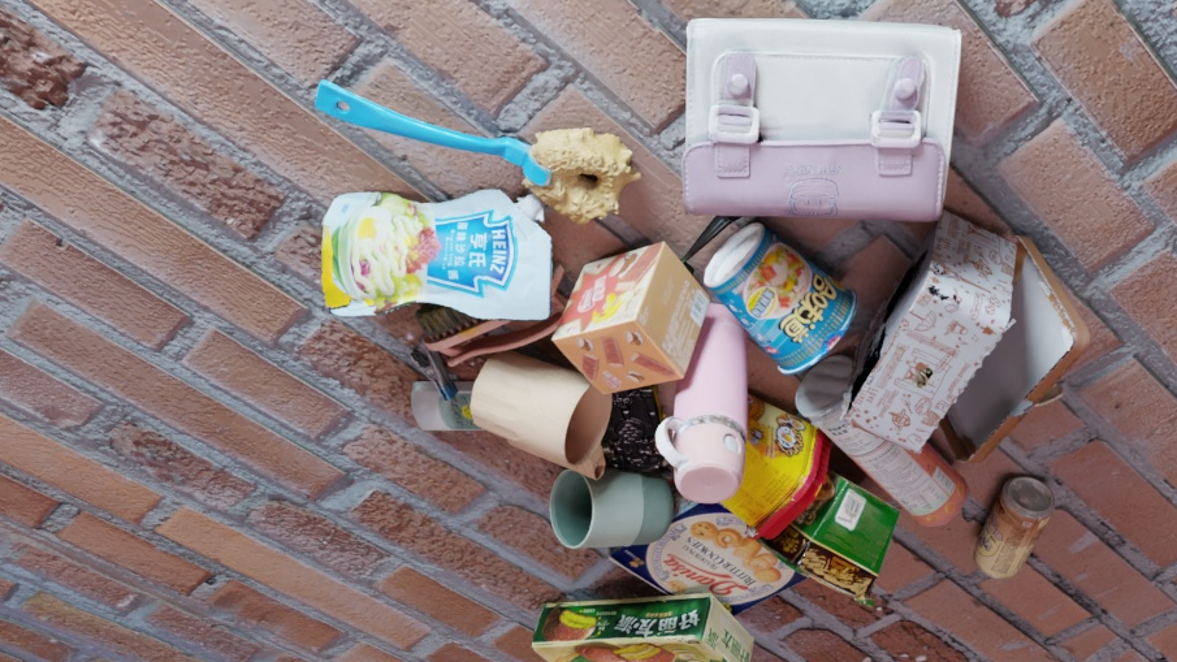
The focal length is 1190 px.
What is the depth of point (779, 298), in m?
0.987
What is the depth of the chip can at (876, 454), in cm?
119.1
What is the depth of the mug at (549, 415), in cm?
111.8
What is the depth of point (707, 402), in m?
1.017
